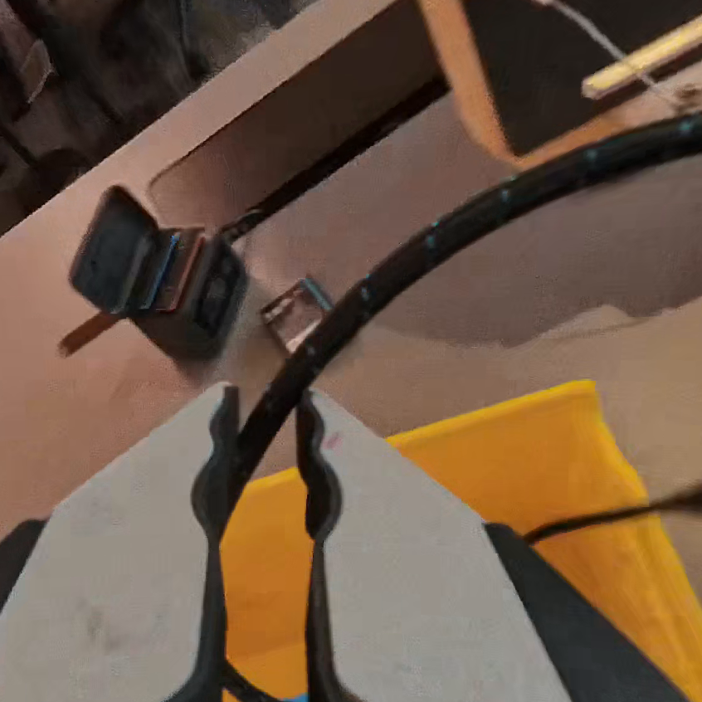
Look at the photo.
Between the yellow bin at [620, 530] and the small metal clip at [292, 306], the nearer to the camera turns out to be the yellow bin.
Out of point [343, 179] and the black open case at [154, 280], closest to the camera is the black open case at [154, 280].
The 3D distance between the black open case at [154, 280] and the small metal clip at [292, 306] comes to 87 millimeters.
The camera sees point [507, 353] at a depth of 378 millimeters.
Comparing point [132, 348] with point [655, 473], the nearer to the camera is point [655, 473].
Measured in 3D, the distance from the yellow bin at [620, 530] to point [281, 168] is 364 millimeters.
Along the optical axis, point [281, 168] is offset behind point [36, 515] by 93 millimeters.
